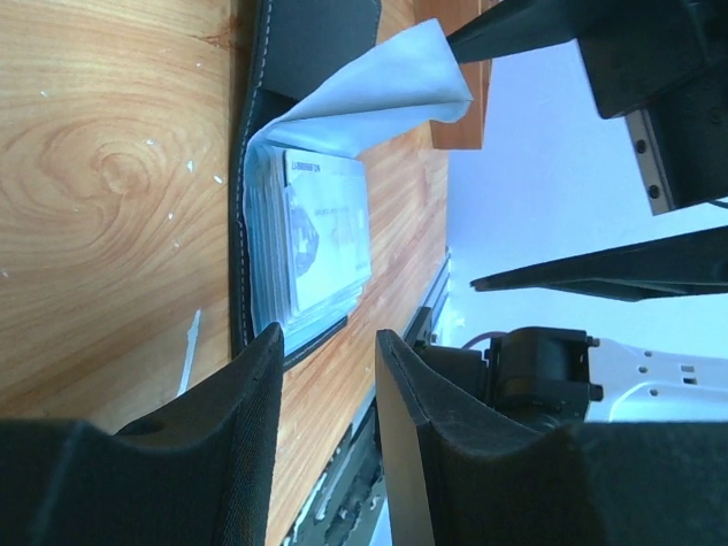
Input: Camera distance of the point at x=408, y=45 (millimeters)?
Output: 145 millimeters.
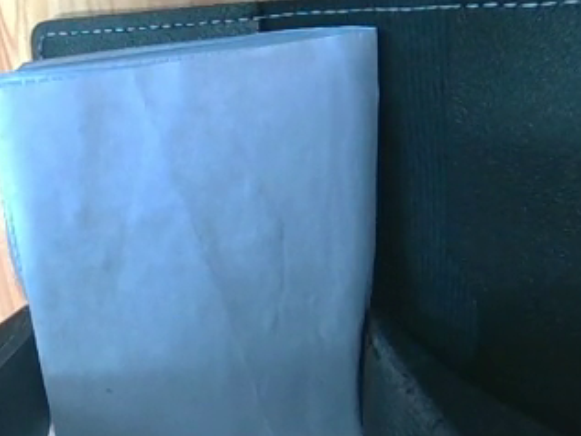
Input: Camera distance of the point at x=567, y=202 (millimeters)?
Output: 109 millimeters.
